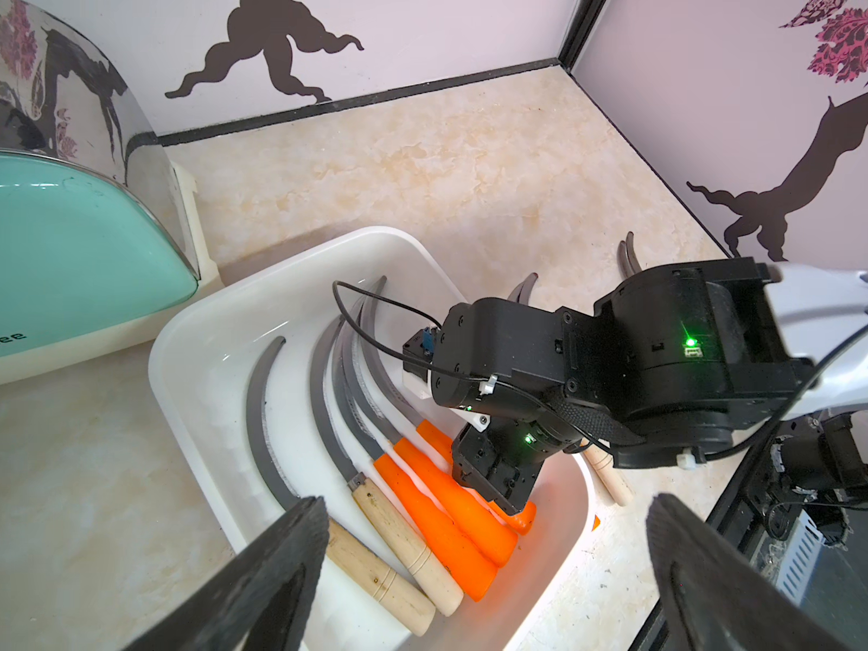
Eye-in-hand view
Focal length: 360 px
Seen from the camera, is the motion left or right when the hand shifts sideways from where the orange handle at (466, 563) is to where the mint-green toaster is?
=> Left
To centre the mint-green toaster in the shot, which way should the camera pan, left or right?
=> Left
